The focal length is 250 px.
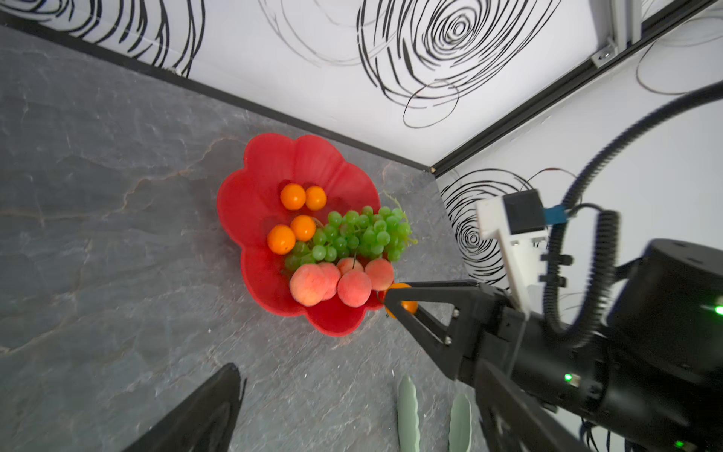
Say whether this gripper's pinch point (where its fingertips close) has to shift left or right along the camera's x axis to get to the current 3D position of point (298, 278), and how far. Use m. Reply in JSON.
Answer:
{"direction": "left", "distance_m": 0.064}

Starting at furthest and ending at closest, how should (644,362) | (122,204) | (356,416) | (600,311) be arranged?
(356,416)
(122,204)
(644,362)
(600,311)

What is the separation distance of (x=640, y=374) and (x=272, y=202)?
361 mm

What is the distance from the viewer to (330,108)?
1.537 feet

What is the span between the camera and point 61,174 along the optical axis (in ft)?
0.713

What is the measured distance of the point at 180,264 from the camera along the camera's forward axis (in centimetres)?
25.0

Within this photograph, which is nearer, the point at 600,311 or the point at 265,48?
the point at 600,311

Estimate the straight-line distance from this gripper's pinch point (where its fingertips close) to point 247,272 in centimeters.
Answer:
18.0

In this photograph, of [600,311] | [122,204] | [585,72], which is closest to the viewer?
[600,311]

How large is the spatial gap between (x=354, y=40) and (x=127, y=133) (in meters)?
0.307

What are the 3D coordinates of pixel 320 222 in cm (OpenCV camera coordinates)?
(-5.8, -0.9, 37.7)

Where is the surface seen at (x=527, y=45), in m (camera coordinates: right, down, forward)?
(0.297, -0.304, 0.446)

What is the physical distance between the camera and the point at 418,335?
0.212 meters

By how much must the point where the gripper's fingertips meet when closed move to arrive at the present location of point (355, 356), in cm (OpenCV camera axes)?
(-0.4, 10.9, 24.7)

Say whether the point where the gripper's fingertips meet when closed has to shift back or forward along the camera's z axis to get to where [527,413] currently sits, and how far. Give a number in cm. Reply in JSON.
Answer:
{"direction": "back", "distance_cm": 2.8}

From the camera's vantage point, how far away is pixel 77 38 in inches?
11.01

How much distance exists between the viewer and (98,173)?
0.234m

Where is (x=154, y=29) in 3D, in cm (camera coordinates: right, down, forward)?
(-24.2, -22.2, 30.0)

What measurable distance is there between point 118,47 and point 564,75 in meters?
0.759

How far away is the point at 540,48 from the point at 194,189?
1.978 feet

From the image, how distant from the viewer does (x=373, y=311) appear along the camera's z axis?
0.388m

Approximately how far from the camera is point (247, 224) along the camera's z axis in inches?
11.13

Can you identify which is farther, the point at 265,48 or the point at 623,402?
the point at 265,48

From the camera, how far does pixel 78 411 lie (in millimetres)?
179

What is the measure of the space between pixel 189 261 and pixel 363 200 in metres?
0.247

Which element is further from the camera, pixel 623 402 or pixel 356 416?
pixel 356 416

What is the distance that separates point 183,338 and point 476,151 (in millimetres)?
703
